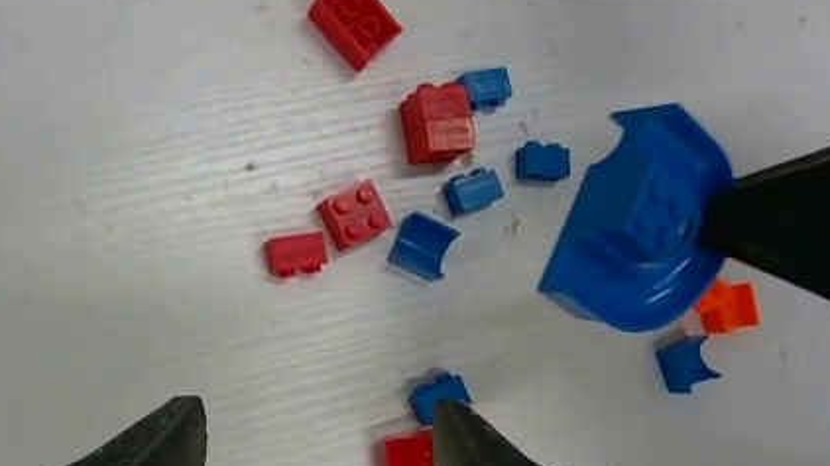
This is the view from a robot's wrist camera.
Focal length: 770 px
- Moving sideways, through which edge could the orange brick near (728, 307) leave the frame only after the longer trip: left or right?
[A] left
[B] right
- [A] left
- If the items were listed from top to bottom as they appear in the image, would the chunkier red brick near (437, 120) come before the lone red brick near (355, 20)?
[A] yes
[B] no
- [B] no
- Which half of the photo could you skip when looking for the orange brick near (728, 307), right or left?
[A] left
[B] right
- [A] left
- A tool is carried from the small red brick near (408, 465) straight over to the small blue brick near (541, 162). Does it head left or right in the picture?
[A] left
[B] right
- [B] right
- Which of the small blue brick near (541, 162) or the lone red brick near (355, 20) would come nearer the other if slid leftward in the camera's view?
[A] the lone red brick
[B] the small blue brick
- [B] the small blue brick
